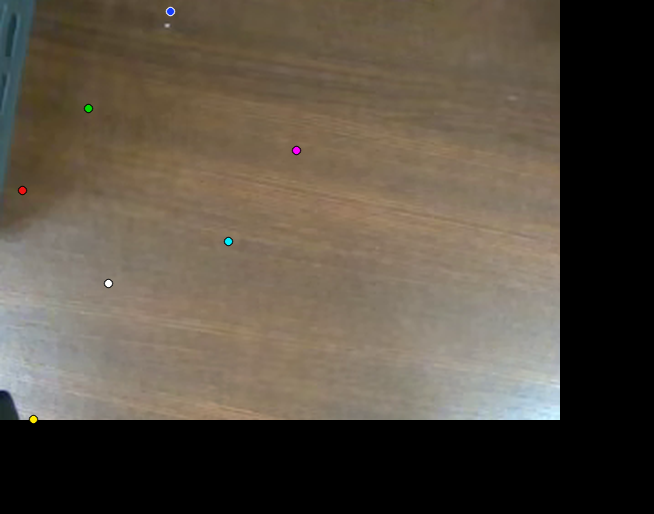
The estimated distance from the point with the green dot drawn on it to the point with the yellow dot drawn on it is 8.9 inches.
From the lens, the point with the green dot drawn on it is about 16.7 inches away.
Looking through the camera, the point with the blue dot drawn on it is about 16.5 inches away.
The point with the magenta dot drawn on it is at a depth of 16.6 inches.
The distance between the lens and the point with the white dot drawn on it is 16.9 inches.
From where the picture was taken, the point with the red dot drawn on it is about 16.9 inches away.
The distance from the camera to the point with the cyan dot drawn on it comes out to 16.7 inches.
